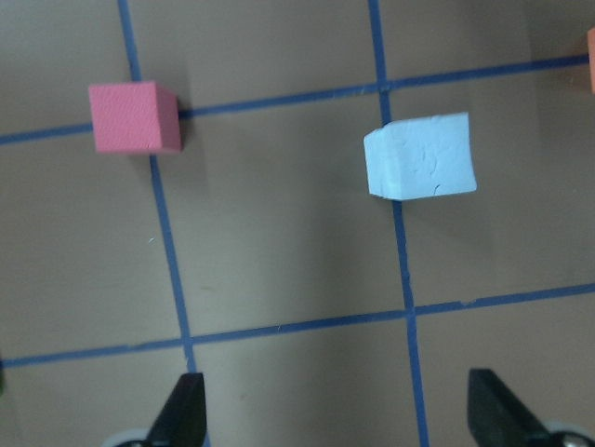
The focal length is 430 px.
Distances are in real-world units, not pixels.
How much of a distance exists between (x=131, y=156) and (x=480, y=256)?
15.89 inches

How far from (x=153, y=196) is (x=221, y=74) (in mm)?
154

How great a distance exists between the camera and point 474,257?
481 mm

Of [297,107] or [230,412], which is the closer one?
[297,107]

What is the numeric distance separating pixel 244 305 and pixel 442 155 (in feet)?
0.892

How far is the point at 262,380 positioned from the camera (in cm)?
49.7

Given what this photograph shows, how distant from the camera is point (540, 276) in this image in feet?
1.578

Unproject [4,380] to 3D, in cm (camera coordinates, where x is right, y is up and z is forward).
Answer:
(-34.8, -18.2, 50.4)

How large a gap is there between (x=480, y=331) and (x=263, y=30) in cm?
41.0

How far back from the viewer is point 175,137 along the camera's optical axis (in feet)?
1.505

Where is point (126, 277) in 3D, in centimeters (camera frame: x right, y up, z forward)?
(-19.7, -5.9, 49.1)

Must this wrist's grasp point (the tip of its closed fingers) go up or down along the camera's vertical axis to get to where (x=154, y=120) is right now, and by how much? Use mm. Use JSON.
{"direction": "up", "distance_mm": 159}

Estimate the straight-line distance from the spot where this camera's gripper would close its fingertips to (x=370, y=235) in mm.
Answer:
331

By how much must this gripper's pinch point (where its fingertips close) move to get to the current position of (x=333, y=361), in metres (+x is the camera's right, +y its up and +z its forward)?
(0.026, -0.099, 0.334)

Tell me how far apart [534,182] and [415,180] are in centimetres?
20.1

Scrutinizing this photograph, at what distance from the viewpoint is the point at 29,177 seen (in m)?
0.483

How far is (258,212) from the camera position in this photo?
0.481m

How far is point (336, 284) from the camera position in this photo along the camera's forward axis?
1.597 feet

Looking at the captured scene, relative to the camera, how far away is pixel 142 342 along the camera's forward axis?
1.632 feet

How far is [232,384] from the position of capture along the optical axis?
49.9 cm

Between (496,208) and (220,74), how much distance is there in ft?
1.104

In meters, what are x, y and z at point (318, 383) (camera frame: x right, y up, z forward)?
(0.021, -0.181, 0.496)

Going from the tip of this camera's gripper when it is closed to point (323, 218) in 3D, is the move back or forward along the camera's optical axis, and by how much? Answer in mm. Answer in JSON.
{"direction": "forward", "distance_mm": 320}
